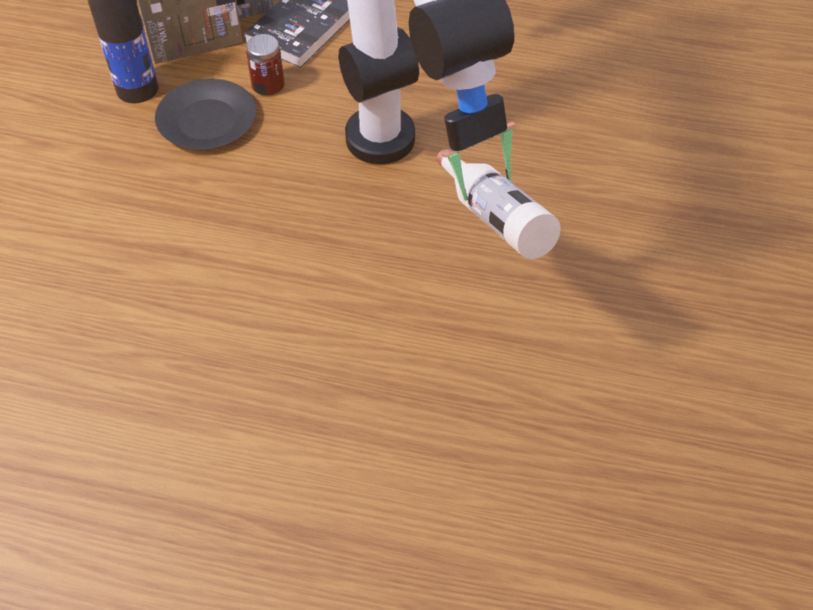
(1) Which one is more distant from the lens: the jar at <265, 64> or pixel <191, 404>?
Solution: The jar at <265, 64>.
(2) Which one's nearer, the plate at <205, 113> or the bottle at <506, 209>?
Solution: The bottle is nearer.
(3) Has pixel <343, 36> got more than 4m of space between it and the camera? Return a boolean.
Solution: False
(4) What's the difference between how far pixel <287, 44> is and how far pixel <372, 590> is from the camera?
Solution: 0.66m farther.
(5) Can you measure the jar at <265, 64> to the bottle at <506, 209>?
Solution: approx 0.73m
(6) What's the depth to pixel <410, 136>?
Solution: Its depth is about 1.93m.
